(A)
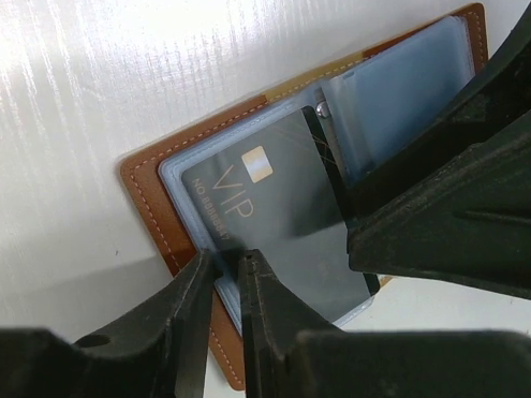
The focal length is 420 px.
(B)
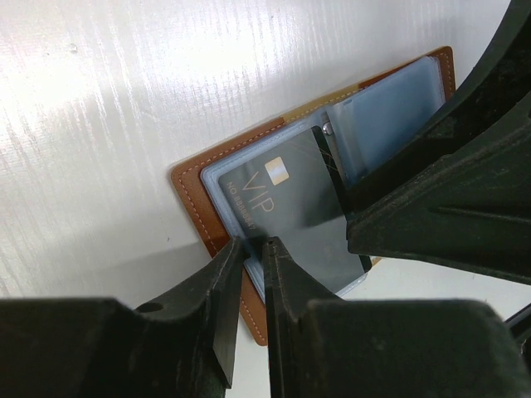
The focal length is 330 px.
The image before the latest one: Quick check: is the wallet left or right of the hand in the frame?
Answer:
right
